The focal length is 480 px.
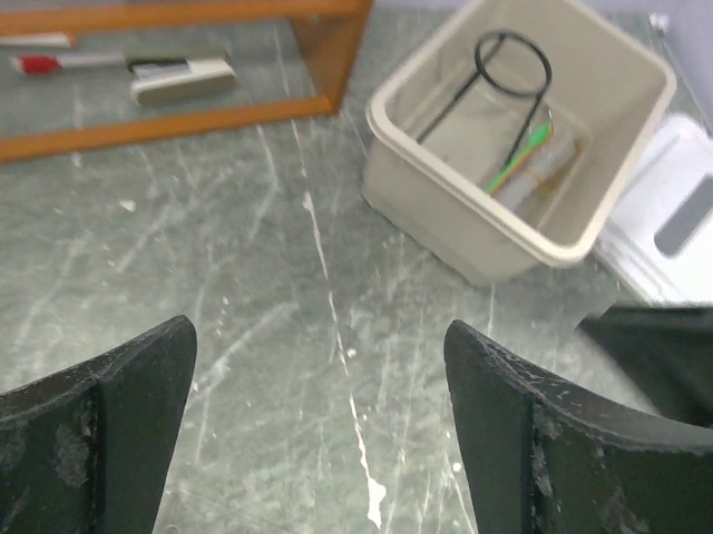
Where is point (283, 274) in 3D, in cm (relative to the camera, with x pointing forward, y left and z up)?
(47.2, 7.2, -0.7)

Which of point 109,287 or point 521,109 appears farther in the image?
point 521,109

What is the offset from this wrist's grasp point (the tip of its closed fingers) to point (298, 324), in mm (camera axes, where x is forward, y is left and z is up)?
(309, 44, -36)

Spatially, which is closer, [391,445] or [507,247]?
[507,247]

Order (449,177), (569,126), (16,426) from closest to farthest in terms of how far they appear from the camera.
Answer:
(16,426) < (449,177) < (569,126)

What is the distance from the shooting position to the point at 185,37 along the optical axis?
0.539 meters

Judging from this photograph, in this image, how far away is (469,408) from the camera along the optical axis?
121 millimetres

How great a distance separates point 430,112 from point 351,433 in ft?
1.200

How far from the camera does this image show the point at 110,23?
350mm

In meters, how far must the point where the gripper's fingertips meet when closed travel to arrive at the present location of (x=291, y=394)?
0.303

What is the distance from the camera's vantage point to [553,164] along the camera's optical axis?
0.537 meters

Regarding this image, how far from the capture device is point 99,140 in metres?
0.462

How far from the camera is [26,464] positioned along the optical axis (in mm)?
66

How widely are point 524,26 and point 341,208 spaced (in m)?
0.283

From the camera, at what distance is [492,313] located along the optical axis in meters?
0.511

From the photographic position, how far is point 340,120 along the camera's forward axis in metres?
0.558

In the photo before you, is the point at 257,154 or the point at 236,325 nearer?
the point at 236,325

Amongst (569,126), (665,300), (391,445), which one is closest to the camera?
(391,445)

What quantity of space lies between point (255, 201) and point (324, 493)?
0.937ft

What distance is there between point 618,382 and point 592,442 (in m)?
0.524

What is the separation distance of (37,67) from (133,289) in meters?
0.250

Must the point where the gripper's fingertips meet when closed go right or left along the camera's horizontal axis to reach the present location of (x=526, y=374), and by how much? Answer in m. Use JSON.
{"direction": "right", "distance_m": 0.046}

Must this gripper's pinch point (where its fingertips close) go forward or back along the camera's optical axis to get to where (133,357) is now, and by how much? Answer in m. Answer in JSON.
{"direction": "back", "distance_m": 0.046}

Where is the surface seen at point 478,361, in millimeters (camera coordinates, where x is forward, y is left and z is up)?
(114, -28, -22)

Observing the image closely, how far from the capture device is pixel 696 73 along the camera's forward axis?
769 mm

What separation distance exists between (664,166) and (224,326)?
22.88 inches

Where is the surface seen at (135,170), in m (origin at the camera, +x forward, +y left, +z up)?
(0.476, 0.223, 0.097)
